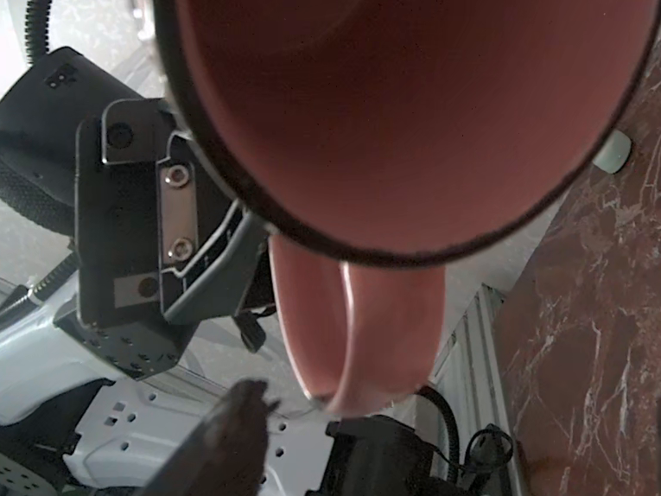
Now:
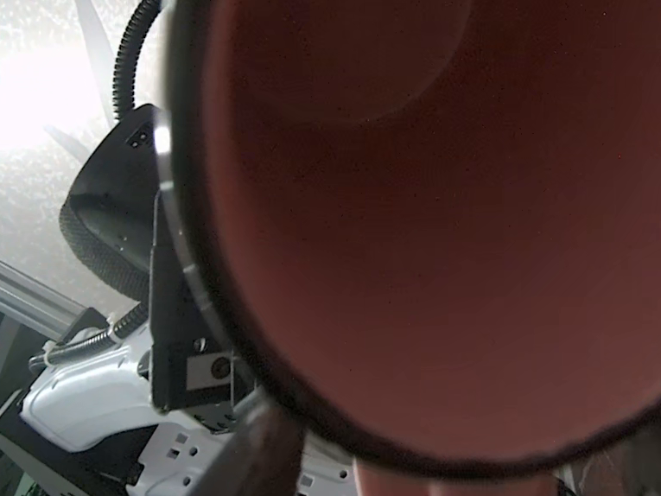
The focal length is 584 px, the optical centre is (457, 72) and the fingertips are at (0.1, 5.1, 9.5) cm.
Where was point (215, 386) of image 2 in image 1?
[142, 304]
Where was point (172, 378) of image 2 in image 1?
[100, 297]
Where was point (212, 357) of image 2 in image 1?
[139, 278]
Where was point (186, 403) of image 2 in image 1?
[115, 321]
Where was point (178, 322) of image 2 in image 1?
[105, 244]
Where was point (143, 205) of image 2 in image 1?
[61, 143]
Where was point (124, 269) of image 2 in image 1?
[44, 201]
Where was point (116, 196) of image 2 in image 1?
[32, 135]
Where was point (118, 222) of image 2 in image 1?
[35, 161]
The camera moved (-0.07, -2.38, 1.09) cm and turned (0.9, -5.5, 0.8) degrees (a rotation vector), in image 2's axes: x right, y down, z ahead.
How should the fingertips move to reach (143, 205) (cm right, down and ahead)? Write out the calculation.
Same point in image 1: (61, 143)
Lens distortion: small, but non-square pixels can throw off triangulation
Depth ~ 23.5 cm
Right of the camera ~ -12.6 cm
Down from the camera ~ 5.0 cm
Offset = (right, down, depth) - fingertips = (-12.6, 5.0, 23.5) - (0.1, 5.1, 9.5) = (-12.7, -0.1, 14.0) cm
Between the fingers? no
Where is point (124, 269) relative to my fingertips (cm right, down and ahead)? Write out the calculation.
Same point in image 1: (44, 201)
Lens distortion: small, but non-square pixels can throw off triangulation
Depth ~ 24.9 cm
Right of the camera ~ -14.2 cm
Down from the camera ~ 7.8 cm
Offset = (right, down, depth) - fingertips = (-14.2, 7.8, 24.9) - (0.1, 5.1, 9.5) = (-14.3, 2.7, 15.4) cm
Between the fingers? no
